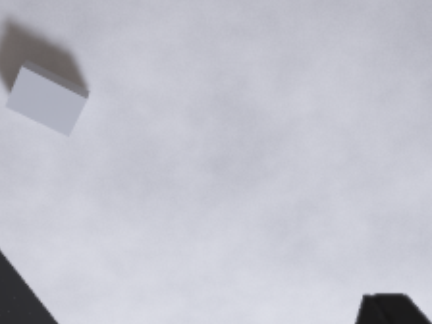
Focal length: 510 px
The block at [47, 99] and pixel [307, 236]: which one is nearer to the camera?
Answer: block at [47, 99]
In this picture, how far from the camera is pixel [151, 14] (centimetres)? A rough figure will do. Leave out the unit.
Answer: 23
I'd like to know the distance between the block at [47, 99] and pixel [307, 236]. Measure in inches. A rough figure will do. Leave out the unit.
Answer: 6
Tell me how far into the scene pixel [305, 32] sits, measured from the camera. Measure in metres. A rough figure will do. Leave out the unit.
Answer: 0.24
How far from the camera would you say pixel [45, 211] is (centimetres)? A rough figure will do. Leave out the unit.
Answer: 26
